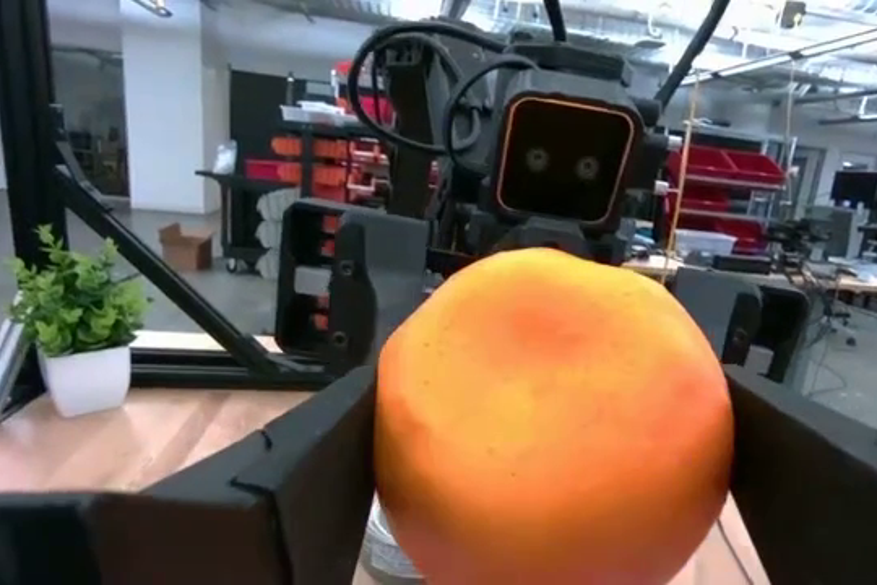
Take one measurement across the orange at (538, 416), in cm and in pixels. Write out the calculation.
Actual span ≈ 5.9 cm
Opposite edges: (377, 416), (731, 416)
Apparent span = 731 - 377 = 354 px
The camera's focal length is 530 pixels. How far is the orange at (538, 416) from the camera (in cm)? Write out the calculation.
Depth = focal length × actual span / apparent span = 530 × 5.9 / 354 = 8.8 cm
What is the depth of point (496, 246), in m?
0.191
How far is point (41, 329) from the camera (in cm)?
46.7
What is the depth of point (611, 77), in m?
0.240
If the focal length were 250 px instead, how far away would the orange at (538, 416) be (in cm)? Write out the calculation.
Depth = focal length × actual span / apparent span = 250 × 5.9 / 354 = 4.2 cm
